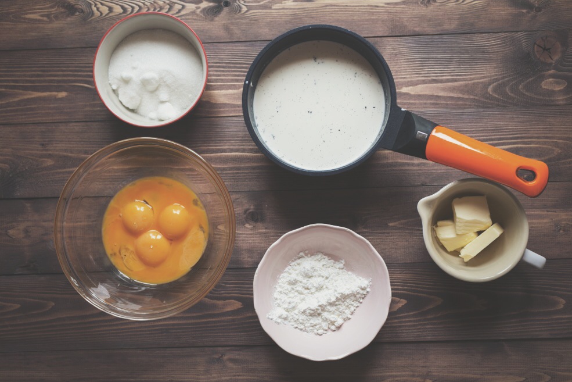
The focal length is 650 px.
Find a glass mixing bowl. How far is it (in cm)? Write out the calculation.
Location: (90, 216)
Edge pixels: (106, 312), (171, 143)
Apparent size = √((171 − 106)² + (312 − 143)²) = 181 px
Real size ≈ 20.5 cm
Depth = focal length × real size / apparent size = 650 × 20.5 / 181 = 73.6 cm
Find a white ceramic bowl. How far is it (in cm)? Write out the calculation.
Location: (353, 263)
Edge pixels: (299, 228), (351, 353)
Apparent size = √((351 − 299)² + (353 − 228)²) = 135 px
Real size ≈ 15.3 cm
Depth = focal length × real size / apparent size = 650 × 15.3 / 135 = 73.7 cm
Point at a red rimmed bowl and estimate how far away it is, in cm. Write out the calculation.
Location: (121, 35)
Edge pixels: (111, 111), (172, 17)
Apparent size = √((172 − 111)² + (111 − 17)²) = 112 px
Real size ≈ 12.7 cm
Depth = focal length × real size / apparent size = 650 × 12.7 / 112 = 73.7 cm
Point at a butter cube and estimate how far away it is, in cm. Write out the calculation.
Location: (453, 237)
Edge pixels: (435, 233), (473, 239)
Apparent size = √((473 − 435)² + (239 − 233)²) = 38 px
Real size ≈ 4.3 cm
Depth = focal length × real size / apparent size = 650 × 4.3 / 38 = 73.6 cm
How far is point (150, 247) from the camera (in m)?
0.712
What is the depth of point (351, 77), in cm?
71.8
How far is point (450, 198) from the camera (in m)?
0.724
